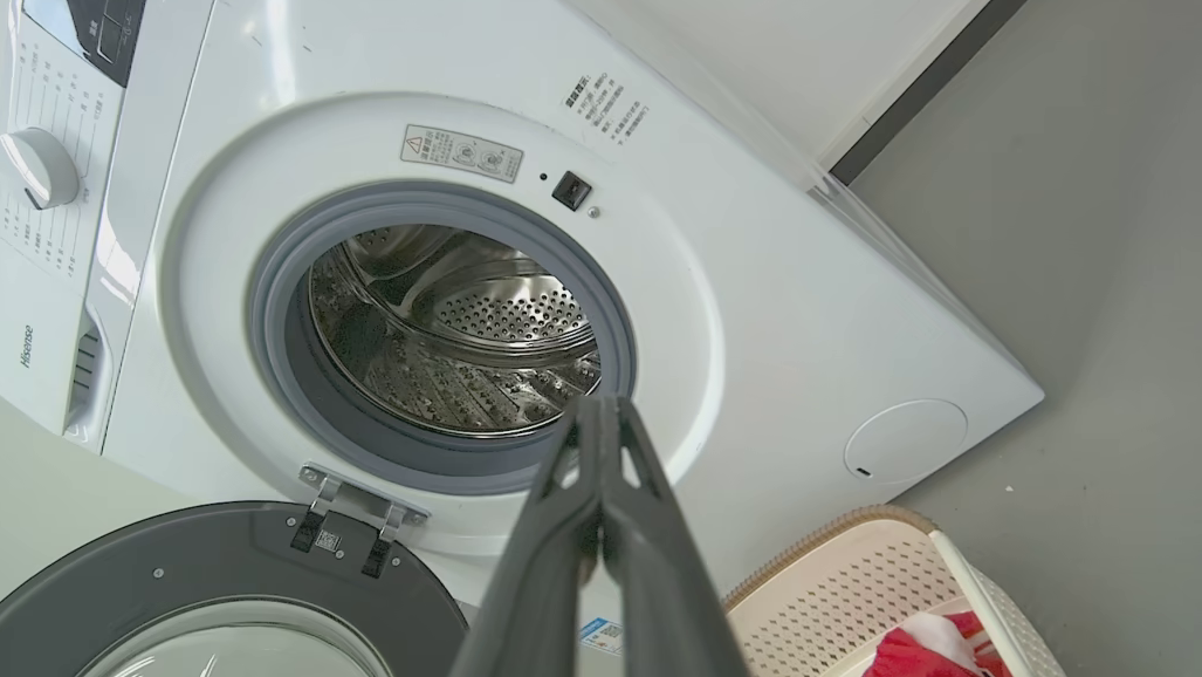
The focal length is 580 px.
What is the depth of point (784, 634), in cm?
58.6
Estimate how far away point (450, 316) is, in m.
0.945
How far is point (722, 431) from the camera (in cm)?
54.5
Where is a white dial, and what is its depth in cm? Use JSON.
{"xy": [40, 159], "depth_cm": 39.7}
